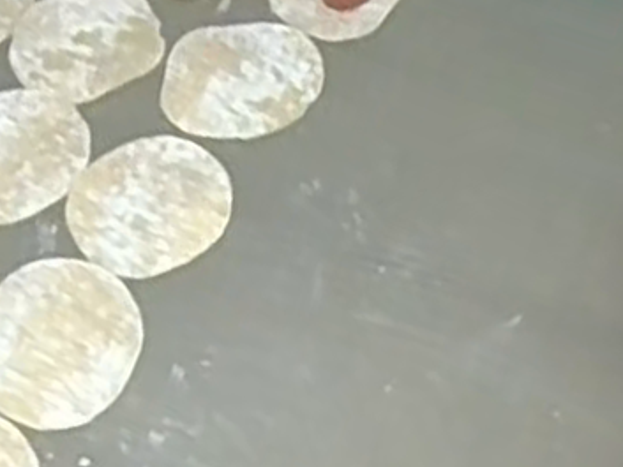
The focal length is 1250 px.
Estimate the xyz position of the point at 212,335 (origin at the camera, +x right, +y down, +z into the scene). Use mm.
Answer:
(-46, 47, 573)

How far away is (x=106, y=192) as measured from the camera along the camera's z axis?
614 millimetres

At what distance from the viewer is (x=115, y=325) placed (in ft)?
1.883

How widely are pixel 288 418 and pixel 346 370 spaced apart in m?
0.037

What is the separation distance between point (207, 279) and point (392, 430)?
0.113 metres

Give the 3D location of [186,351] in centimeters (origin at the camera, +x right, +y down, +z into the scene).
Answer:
(-5.7, 5.4, 56.8)

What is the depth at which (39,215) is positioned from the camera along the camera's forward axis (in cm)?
60.7

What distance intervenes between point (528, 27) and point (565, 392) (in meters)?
0.223

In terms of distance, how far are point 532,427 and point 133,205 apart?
217 mm

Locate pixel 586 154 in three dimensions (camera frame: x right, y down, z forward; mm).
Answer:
(141, -41, 650)

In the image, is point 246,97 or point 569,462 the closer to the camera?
point 569,462

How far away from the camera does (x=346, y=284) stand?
599mm

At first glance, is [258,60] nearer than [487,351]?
No

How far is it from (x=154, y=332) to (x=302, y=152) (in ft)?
0.415

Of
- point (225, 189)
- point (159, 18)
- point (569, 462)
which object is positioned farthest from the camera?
point (159, 18)

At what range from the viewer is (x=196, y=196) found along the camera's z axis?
2.024ft

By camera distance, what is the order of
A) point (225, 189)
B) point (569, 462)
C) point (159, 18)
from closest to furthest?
point (569, 462)
point (225, 189)
point (159, 18)

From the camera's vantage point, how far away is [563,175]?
0.644 meters

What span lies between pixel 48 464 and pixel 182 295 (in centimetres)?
10.2

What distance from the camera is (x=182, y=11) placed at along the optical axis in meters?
0.687

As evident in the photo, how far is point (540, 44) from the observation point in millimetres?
692

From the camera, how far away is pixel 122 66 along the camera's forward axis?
0.662 meters

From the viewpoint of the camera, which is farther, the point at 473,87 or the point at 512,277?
the point at 473,87
